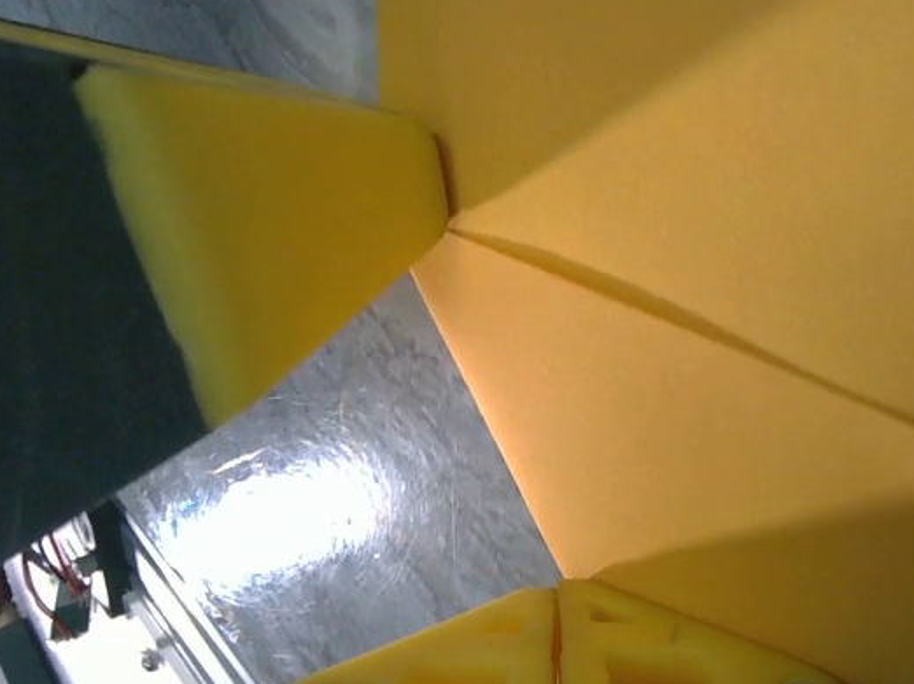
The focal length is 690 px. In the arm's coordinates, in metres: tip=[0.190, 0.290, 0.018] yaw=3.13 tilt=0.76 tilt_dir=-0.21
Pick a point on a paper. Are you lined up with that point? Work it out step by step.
Paper: pixel (776, 287)
Where the gripper would land if lowered straight down: (560, 614)
Error right in the image ≈ 0.026 m
Error up in the image ≈ 0.048 m
Image right, in the arm's axes = (cos(yaw), sin(yaw)) = (cos(3.13), sin(3.13)) = (-1.000, 0.012)
Image up, in the arm's axes = (-sin(yaw), cos(yaw)) = (-0.012, -1.000)
Move = error right · image right + error up · image up = 0.026 · (-1.000, 0.012) + 0.048 · (-0.012, -1.000) = (-0.027, -0.048) m
Goal = tip + move = (0.190, 0.290) + (-0.027, -0.048) = (0.163, 0.242) m
Distance to move = √((-0.027)² + (-0.048)²) = 0.055 m
Lined up (within 0.02 m)? 0.055 ≥ 0.02, so no
